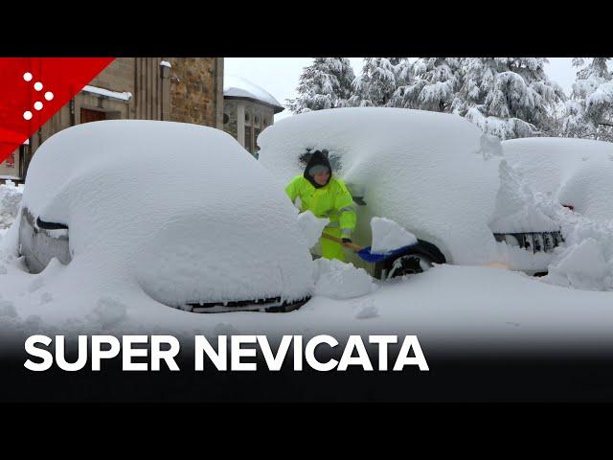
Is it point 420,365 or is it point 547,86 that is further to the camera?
point 547,86

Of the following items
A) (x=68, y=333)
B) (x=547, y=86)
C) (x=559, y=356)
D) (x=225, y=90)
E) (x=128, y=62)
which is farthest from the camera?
(x=225, y=90)

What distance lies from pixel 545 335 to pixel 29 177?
3.37 metres

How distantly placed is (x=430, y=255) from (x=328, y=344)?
1.31 metres

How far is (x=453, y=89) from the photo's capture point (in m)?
17.1

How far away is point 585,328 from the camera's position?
3.25 m

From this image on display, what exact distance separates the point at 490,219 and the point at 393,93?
15.6 metres

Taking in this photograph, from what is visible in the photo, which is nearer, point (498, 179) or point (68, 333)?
point (68, 333)

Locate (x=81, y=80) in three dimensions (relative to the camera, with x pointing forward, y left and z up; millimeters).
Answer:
(12781, 4916, 3260)

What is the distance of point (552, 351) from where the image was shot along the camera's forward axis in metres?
3.00

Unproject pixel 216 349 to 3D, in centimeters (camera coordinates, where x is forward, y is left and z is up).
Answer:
(246, 38, -50)

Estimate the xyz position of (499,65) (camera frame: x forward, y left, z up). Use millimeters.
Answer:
(16531, -5463, 4650)

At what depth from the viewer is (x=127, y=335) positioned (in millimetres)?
2408

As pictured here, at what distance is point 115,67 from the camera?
13.5m

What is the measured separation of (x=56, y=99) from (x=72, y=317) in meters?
11.7

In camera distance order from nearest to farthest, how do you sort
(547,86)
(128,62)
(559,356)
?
(559,356), (128,62), (547,86)

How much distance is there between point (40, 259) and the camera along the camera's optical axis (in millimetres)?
3115

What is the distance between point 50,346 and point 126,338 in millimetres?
307

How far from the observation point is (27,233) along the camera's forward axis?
136 inches

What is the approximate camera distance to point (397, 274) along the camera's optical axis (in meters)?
3.87

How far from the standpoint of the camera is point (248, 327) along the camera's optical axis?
2.57 metres

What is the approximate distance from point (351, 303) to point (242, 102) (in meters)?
18.6

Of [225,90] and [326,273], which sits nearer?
[326,273]
